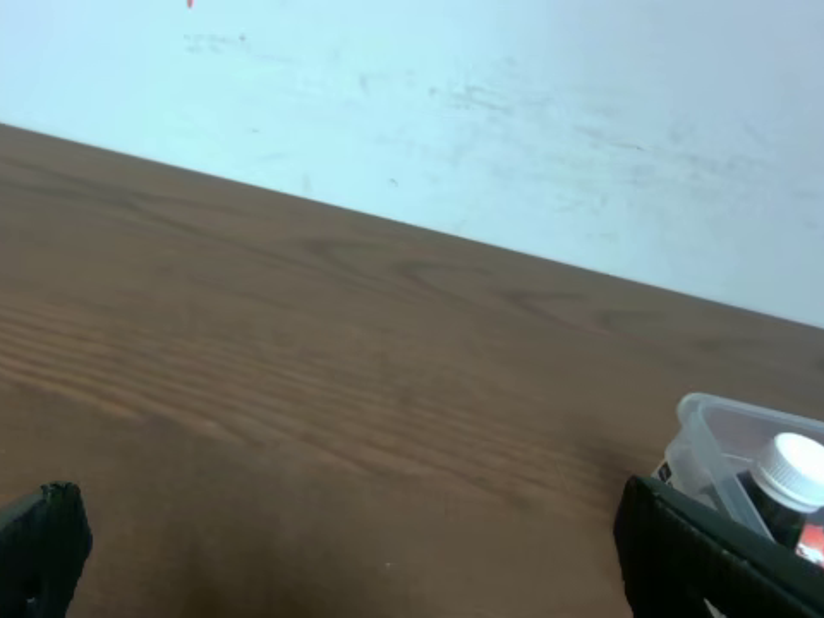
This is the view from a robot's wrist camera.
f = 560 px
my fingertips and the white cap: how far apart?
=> approx. 0.248 m
